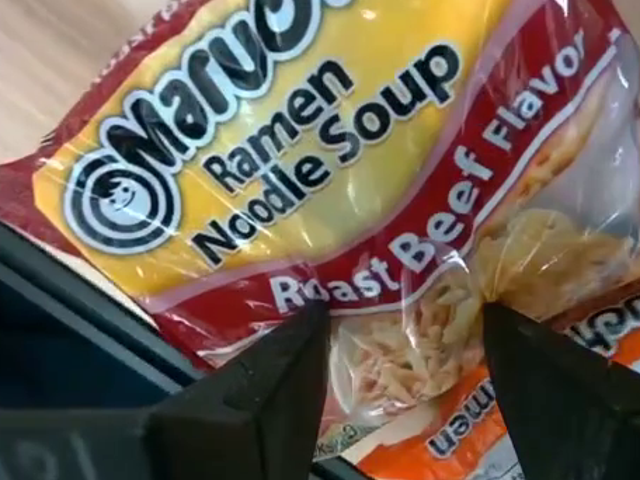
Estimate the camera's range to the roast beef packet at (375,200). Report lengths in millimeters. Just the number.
88
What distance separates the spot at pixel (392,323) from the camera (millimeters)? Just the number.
100
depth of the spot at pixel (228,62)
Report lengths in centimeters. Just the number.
7.9
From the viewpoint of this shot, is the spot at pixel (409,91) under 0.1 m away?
yes
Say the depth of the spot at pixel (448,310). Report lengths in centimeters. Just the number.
9.7
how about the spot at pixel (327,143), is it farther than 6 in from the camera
no
